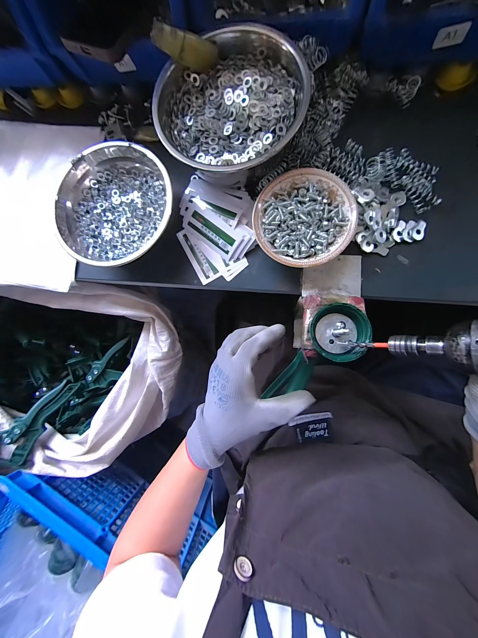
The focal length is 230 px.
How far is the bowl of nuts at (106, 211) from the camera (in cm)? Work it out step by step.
Opposite edges: (113, 141), (113, 266)
Actual span ≈ 17.9 cm
Span in the image = 266 - 141 = 125 px
Depth = focal length · actual span / span in the image = 230 · 17.9 / 125 = 32.9 cm
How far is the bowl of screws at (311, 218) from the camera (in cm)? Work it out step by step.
Opposite edges: (251, 218), (358, 218)
Actual span ≈ 13.8 cm
Span in the image = 358 - 251 = 107 px
Depth = focal length · actual span / span in the image = 230 · 13.8 / 107 = 29.7 cm
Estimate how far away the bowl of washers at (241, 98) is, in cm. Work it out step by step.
Opposite edges: (152, 98), (310, 98)
Actual span ≈ 20.7 cm
Span in the image = 310 - 152 = 158 px
Depth = focal length · actual span / span in the image = 230 · 20.7 / 158 = 30.1 cm
